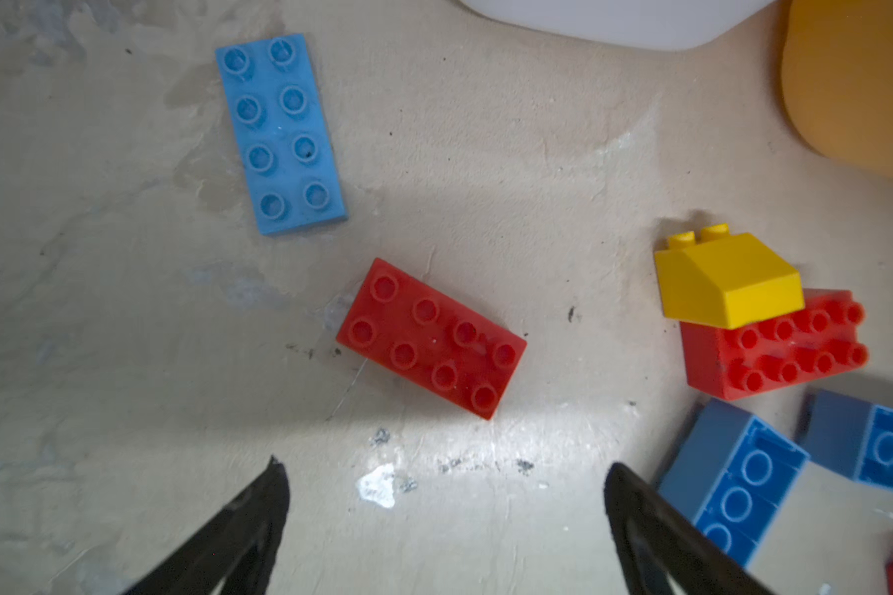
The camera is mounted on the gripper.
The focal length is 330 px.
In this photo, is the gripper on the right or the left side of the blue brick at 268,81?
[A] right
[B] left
[A] right
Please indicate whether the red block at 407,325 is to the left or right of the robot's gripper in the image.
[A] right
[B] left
[B] left
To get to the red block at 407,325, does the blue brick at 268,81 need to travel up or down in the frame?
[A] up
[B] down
[B] down
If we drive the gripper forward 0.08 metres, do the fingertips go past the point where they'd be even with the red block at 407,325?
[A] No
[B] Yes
[B] Yes
